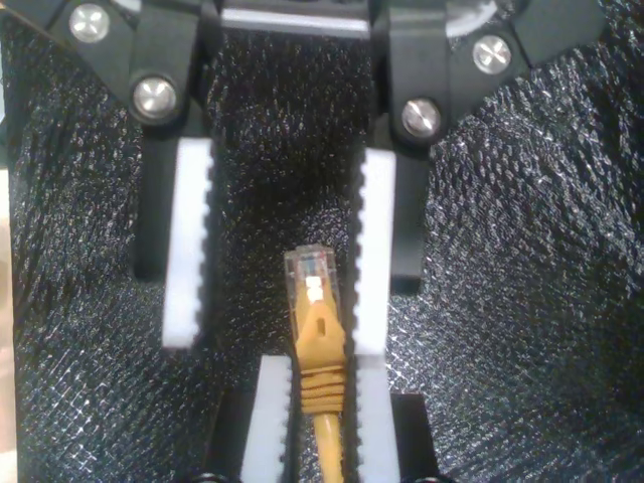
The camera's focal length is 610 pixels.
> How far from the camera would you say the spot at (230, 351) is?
46.7cm
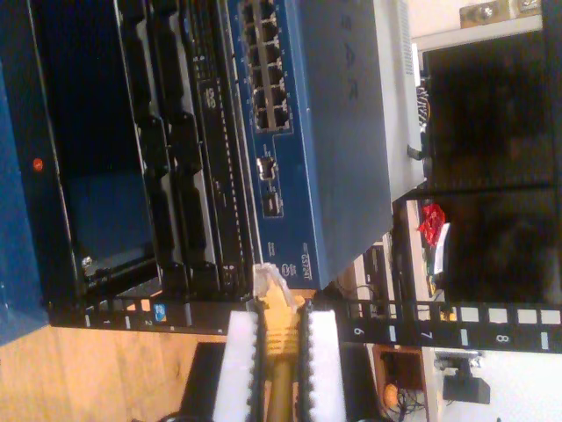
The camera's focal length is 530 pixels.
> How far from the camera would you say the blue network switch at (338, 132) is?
42.6cm
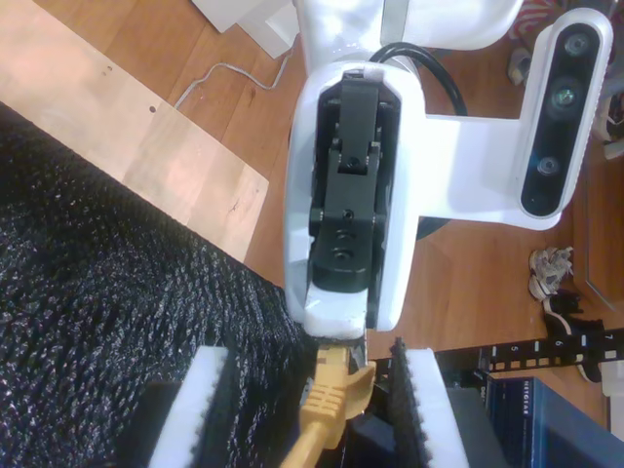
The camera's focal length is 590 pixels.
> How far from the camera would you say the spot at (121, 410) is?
52.6cm
